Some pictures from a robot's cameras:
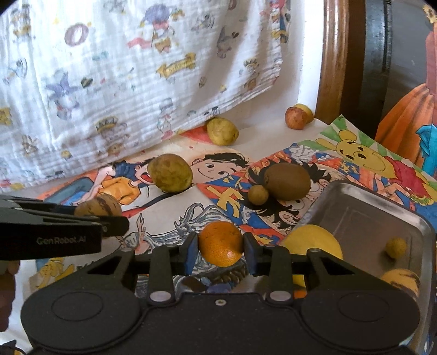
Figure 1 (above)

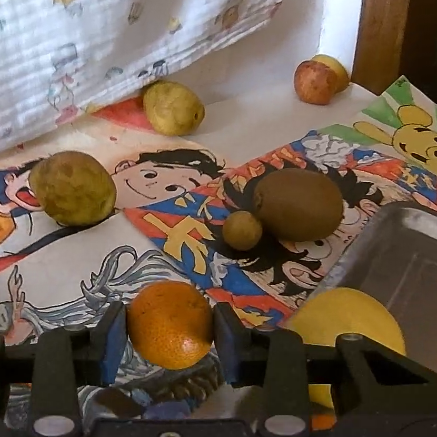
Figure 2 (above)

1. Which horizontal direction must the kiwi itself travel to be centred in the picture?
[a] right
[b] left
b
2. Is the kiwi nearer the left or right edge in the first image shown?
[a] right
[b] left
a
